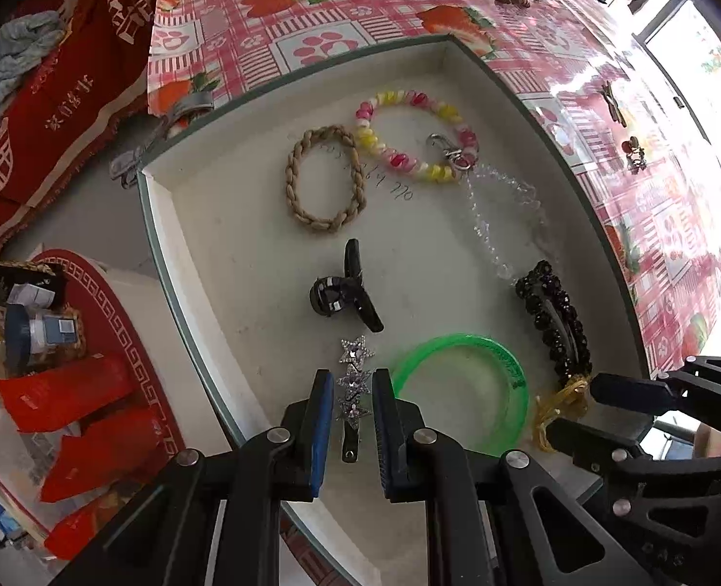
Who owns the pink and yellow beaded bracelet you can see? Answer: I can't tell who owns it from the photo.
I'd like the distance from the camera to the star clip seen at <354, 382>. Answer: 5.4 inches from the camera.
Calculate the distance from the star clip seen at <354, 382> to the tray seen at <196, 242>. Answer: 4.5 inches or so.
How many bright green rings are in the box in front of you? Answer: Just one
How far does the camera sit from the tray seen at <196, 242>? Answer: Estimated at 5.8 inches.
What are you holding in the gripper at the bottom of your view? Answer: Nothing, the jaws are open
